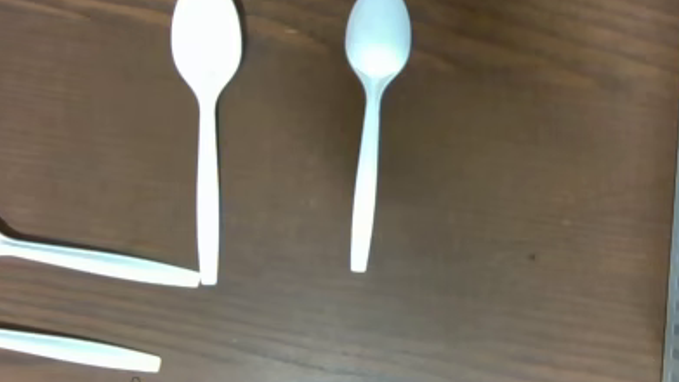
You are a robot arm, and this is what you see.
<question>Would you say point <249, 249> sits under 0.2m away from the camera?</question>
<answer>No</answer>
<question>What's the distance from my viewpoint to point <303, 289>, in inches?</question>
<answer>12.6in</answer>
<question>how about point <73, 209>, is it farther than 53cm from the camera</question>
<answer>No</answer>
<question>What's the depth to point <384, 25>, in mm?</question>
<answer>328mm</answer>
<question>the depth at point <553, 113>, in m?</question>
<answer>0.321m</answer>
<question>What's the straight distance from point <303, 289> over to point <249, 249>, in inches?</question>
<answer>1.5in</answer>
